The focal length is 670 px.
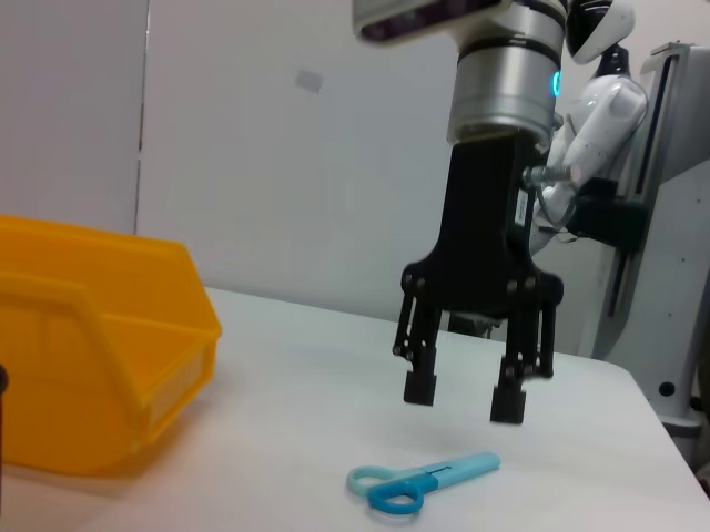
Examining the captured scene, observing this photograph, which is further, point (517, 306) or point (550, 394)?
point (550, 394)

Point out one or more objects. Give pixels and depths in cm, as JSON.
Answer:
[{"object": "scissors", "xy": [421, 488], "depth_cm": 42.7}]

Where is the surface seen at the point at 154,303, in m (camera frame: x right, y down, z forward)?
(-0.141, 0.025, 0.495)

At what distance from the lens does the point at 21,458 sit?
0.395 m

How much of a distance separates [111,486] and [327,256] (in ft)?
1.505

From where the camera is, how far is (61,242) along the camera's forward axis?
490mm

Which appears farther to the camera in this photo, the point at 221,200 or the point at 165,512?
the point at 221,200

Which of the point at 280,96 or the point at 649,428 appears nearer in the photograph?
the point at 649,428

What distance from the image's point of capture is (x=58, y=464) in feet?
1.290

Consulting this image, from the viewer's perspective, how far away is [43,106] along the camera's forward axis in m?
0.806

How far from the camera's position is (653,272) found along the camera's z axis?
1.891 meters

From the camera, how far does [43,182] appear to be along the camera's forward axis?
2.724 ft

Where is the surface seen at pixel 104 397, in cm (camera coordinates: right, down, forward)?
(-13.4, 7.1, 37.6)

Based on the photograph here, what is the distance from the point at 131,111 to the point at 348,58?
10.36 inches

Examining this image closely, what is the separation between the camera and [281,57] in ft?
2.533

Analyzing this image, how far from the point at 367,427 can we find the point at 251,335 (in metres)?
0.207

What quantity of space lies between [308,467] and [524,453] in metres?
0.168

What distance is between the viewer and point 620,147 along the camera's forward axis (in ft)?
5.950
